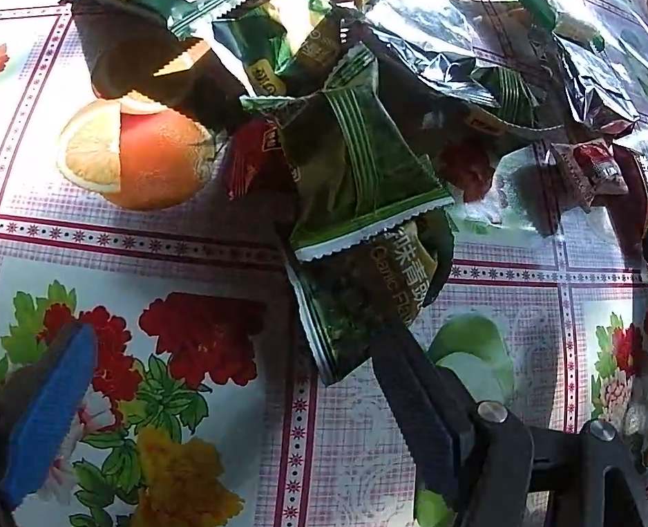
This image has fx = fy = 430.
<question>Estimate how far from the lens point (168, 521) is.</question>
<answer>Around 11.3 centimetres.</answer>
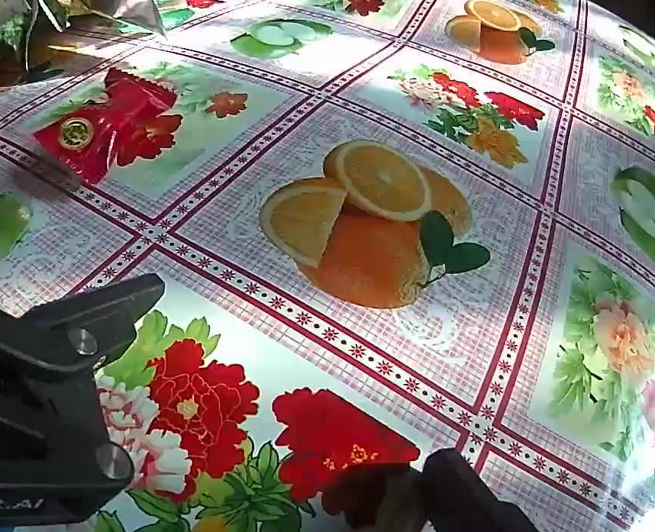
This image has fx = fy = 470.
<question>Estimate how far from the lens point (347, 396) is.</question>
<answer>Around 12.8 centimetres.</answer>
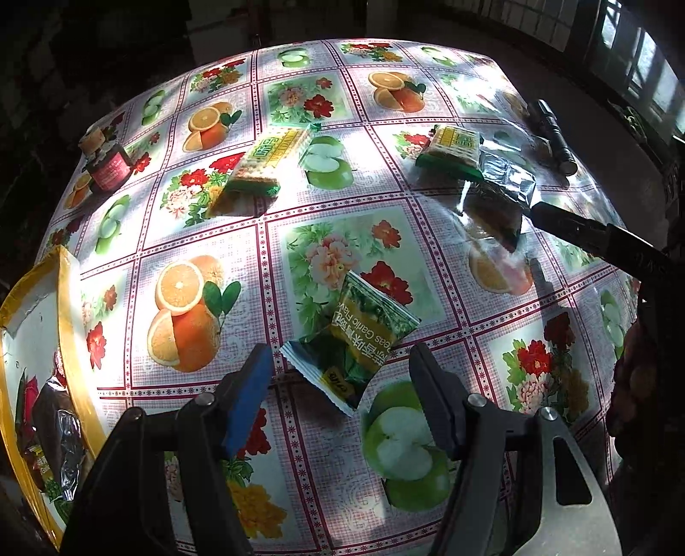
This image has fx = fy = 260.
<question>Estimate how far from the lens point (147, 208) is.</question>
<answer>Around 21.2 centimetres.</answer>
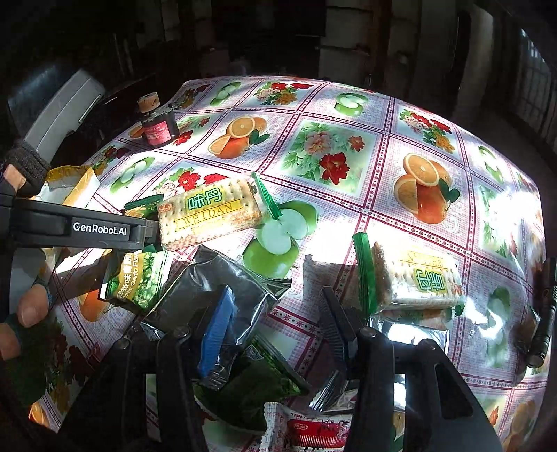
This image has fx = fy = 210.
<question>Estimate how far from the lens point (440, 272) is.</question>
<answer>Around 12.8 centimetres.</answer>
